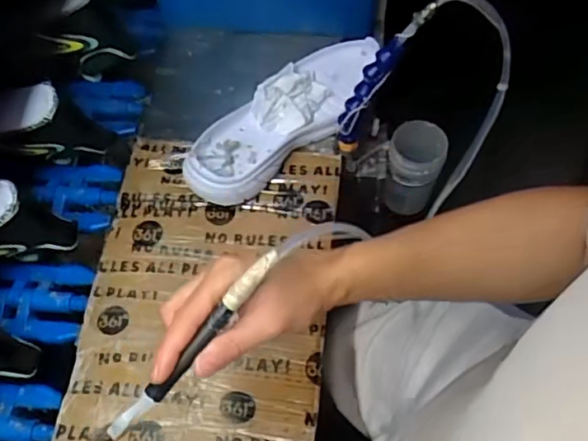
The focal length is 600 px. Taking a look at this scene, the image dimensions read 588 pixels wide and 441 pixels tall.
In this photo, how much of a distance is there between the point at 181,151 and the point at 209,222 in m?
0.107

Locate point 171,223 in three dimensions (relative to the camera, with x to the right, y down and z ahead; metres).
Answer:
(-0.138, 0.004, 0.668)

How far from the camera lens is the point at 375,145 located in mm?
792

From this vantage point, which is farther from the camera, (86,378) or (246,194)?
(246,194)

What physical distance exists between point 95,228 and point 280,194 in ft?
0.758

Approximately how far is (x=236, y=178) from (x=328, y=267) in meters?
0.236

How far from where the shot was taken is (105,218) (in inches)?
28.31

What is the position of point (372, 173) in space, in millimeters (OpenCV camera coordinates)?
(102, -61, 782)

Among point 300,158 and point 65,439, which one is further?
point 300,158

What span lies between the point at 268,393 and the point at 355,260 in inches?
7.70

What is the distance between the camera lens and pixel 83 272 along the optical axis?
67.8 centimetres

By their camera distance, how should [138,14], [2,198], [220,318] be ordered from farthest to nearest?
1. [138,14]
2. [2,198]
3. [220,318]

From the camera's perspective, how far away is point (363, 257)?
457 millimetres

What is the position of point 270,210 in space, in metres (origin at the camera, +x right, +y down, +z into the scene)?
(-0.027, -0.011, 0.675)

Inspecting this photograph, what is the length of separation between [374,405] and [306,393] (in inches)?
5.60

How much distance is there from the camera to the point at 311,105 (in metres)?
0.719

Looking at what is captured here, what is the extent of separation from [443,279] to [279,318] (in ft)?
0.444

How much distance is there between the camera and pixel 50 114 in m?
0.668

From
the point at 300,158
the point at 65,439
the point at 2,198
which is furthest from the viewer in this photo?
the point at 300,158

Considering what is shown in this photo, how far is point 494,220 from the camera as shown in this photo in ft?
1.491

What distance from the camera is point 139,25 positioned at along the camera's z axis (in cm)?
86.6

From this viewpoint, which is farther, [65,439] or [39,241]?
[39,241]

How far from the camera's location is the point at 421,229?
0.471 m
